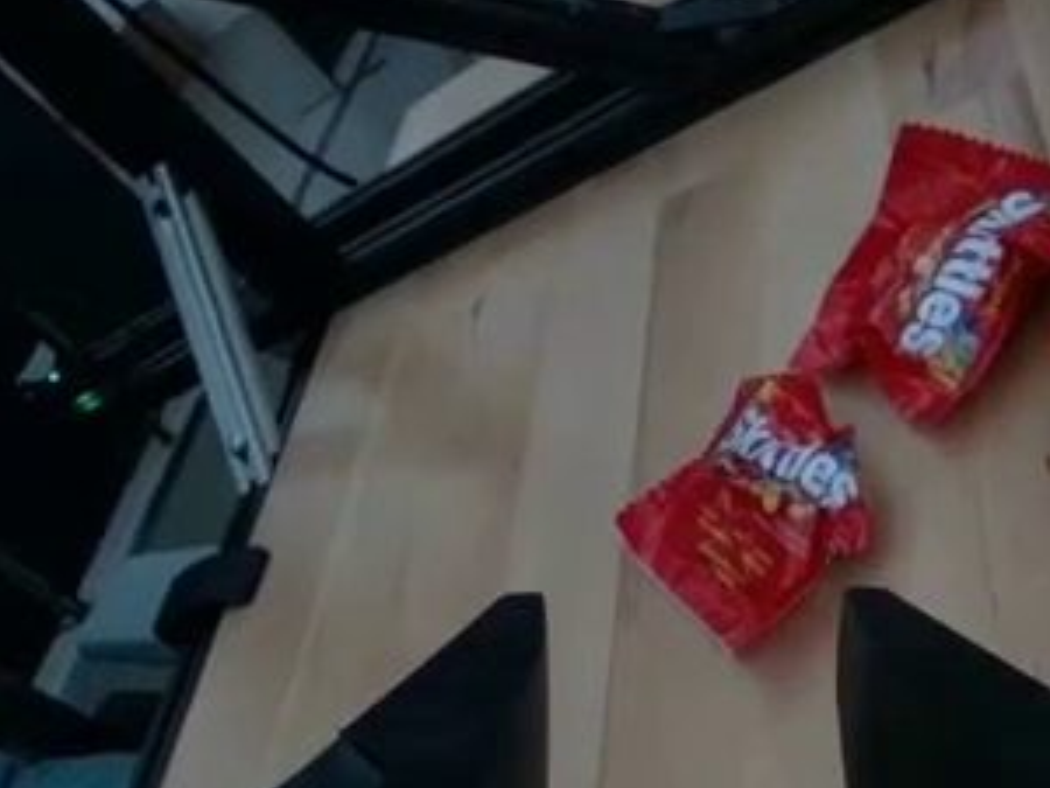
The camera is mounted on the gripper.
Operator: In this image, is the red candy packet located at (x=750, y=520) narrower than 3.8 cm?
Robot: no
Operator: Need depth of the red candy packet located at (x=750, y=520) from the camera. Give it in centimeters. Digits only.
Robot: 29.3
